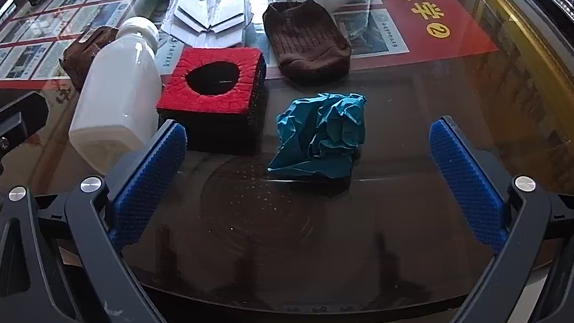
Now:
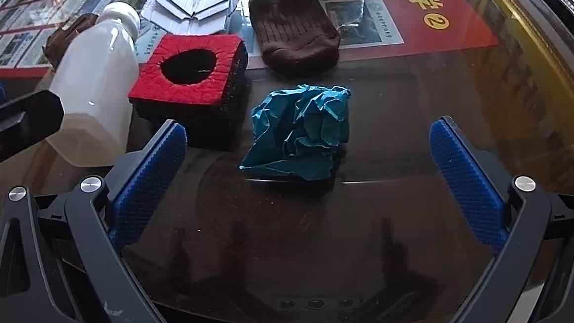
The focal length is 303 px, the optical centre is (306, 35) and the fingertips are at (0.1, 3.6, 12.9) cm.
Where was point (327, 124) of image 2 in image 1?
[347, 128]
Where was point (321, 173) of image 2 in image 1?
[342, 171]
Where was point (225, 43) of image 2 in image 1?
[245, 56]
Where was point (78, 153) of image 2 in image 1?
[107, 162]
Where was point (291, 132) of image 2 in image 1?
[314, 136]
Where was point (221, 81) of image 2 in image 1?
[246, 91]
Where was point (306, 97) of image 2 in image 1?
[328, 104]
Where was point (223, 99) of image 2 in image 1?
[249, 108]
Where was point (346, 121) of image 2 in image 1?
[363, 124]
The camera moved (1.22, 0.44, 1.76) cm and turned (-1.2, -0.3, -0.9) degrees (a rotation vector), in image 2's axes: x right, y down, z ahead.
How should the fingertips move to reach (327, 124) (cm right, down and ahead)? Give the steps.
Match in image 1: (347, 128)
Lens distortion: too large to triangulate
Estimated depth ≈ 14.5 cm
Right of the camera = (x − centre x) × depth / focal length = (327 − 306) × 14.5 / 303 = 1.0 cm
Down from the camera = (y − centre y) × depth / focal length = (124 − 35) × 14.5 / 303 = 4.3 cm
From the fingertips = (right, down, depth) − fingertips = (1.0, 4.3, 14.5) − (0.1, 3.6, 12.9) = (0.9, 0.7, 1.6) cm
Is that point where the fingertips would close? maybe
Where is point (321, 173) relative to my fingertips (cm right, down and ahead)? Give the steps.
Match in image 1: (342, 171)
Lens distortion: too large to triangulate
Estimated depth ≈ 14.5 cm
Right of the camera ≈ 0.8 cm
Down from the camera ≈ 7.1 cm
From the fingertips = (right, down, depth) − fingertips = (0.8, 7.1, 14.5) − (0.1, 3.6, 12.9) = (0.7, 3.5, 1.6) cm
Is that point where the fingertips would close? no
